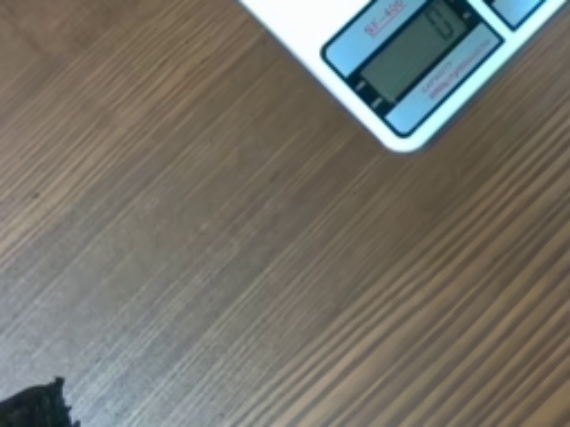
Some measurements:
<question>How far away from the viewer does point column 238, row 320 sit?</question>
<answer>around 34.1 centimeters</answer>
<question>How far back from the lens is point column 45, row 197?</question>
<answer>around 35.2 centimeters</answer>
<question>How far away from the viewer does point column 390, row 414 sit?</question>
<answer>around 33.2 centimeters</answer>
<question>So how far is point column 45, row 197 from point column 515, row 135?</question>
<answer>around 21.7 centimeters</answer>
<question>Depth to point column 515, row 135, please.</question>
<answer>around 33.3 centimeters</answer>
